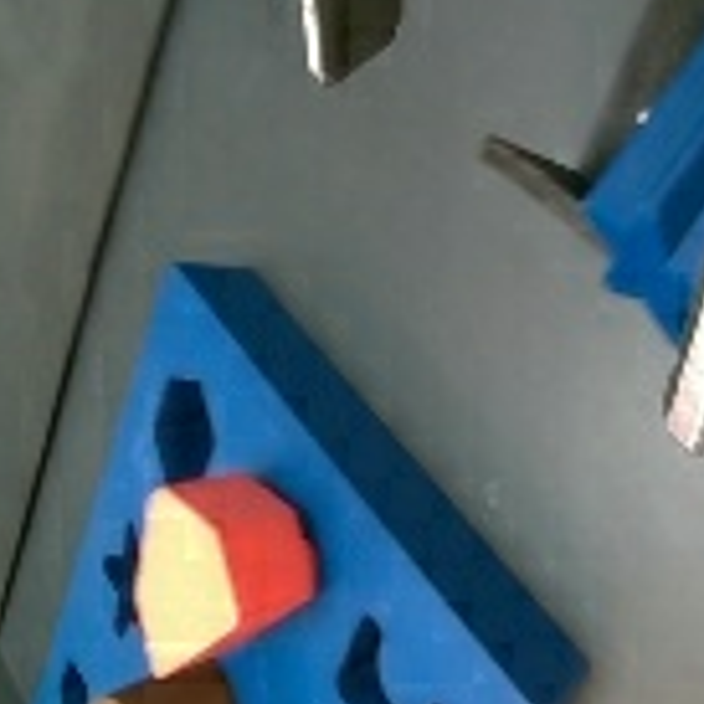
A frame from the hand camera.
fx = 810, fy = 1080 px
| camera range to the surface at (285, 341) (m) | 0.388 |
| camera range to the surface at (542, 33) (m) | 0.322 |
| sensor-to-surface at (151, 357) distance (m) | 0.401 |
| distance from camera to the surface at (89, 167) (m) | 0.483 |
| dist the surface at (470, 557) to the surface at (444, 146) (m) | 0.134 |
| the surface at (470, 557) observed depth (m) | 0.328 |
